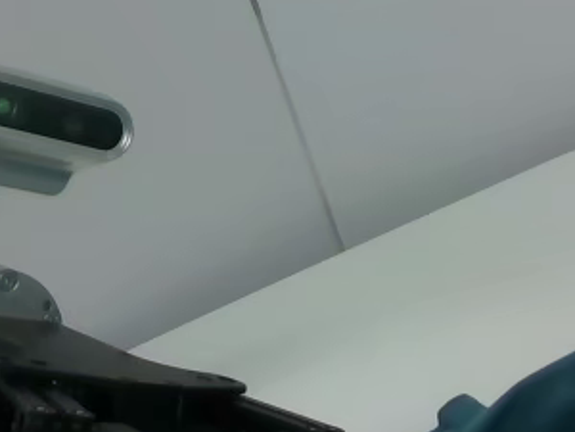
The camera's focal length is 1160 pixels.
Question: Say the depth of the spot at pixel (x=79, y=231). [centimeters]
Answer: about 89.8 centimetres

Question: For this image, determine the depth of the spot at pixel (x=545, y=298). [centimeters]
Answer: about 67.9 centimetres

Question: Give me the difference in range between the spot at pixel (x=242, y=235) and the spot at pixel (x=497, y=379), the first being farther. [centimeters]
Answer: about 32.6 centimetres

Question: whether the spot at pixel (x=508, y=371) is farther from the viewer than the spot at pixel (x=441, y=102)
(Y/N)
Answer: N

Question: What's the distance from my viewpoint to the spot at pixel (x=156, y=116), in centimeters?
Answer: about 89.7 centimetres

Question: In three-dimensional space, how far apart are the spot at pixel (x=508, y=371) and the spot at pixel (x=497, y=379), in centimeters?
Answer: about 0.8 centimetres

Question: What is the true 3D distance from the spot at pixel (x=545, y=298) to the spot at pixel (x=79, y=231), in centimeters?
Answer: about 38.1 centimetres

